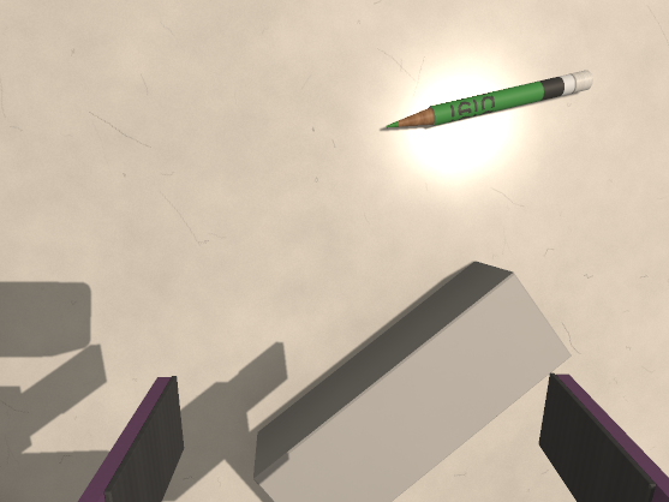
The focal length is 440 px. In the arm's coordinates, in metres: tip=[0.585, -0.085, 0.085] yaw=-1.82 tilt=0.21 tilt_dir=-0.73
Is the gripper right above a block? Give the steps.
Block: at (406, 401)
Where the gripper would land: (316, 295)
Offset right in the picture ≈ 0.038 m
Offset up in the picture ≈ -0.042 m
Picture right, in the arm's axes = (cos(yaw), sin(yaw)) = (cos(-1.82), sin(-1.82)) = (-0.247, -0.969)
Picture up, in the arm's axes = (-sin(yaw), cos(yaw)) = (0.969, -0.247)
Move = offset right · picture right + offset up · picture up = 0.038 · (-0.247, -0.969) + (-0.042) · (0.969, -0.247) = (-0.050, -0.026) m
New position = tip + move = (0.585, -0.085) + (-0.050, -0.026) = (0.535, -0.111) m
Distance to move = √((-0.050)² + (-0.026)²) = 0.056 m
Lined up (within 0.02 m)? 0.056 ≥ 0.02, so no
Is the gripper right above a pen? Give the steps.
Pen: at (499, 100)
Where the gripper would land: (316, 295)
Offset right in the picture ≈ 0.094 m
Offset up in the picture ≈ 0.103 m
Picture right, in the arm's axes = (cos(yaw), sin(yaw)) = (cos(-1.82), sin(-1.82)) = (-0.247, -0.969)
Picture up, in the arm's axes = (-sin(yaw), cos(yaw)) = (0.969, -0.247)
Move = offset right · picture right + offset up · picture up = 0.094 · (-0.247, -0.969) + 0.103 · (0.969, -0.247) = (0.077, -0.117) m
New position = tip + move = (0.585, -0.085) + (0.077, -0.117) = (0.662, -0.202) m
Distance to move = √(0.077² + (-0.117)²) = 0.140 m
Lined up (within 0.02 m)? 0.140 ≥ 0.02, so no
